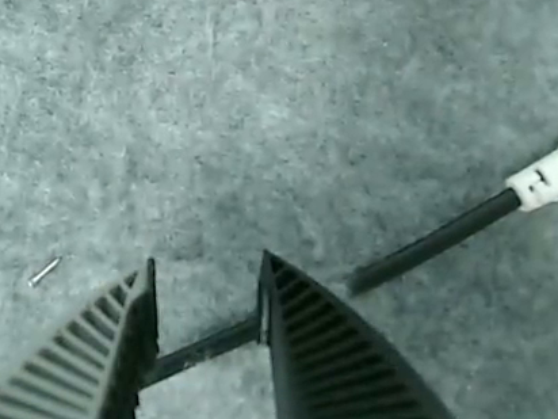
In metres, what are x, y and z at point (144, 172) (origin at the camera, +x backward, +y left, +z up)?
(-0.156, 0.035, 0.009)

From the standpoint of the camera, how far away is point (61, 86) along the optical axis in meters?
0.154

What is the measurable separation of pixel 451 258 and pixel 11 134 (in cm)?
11.8

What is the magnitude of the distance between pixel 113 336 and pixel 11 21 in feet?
0.322

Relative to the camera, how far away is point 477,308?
0.164m

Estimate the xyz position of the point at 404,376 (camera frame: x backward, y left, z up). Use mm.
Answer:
(-93, -18, -24)

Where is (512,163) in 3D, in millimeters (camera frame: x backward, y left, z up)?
(-165, -60, 12)

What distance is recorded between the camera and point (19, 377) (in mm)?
88

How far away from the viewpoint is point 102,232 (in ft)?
0.510

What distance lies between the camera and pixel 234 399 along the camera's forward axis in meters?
0.158

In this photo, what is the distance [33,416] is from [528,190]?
12.3cm

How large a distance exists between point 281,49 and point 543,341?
100 millimetres

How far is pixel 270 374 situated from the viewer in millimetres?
159

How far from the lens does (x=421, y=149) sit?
16.3cm

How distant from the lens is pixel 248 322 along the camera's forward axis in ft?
0.515

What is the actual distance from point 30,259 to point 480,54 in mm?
129

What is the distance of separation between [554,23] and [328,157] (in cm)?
6.9

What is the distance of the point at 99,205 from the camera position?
155 mm
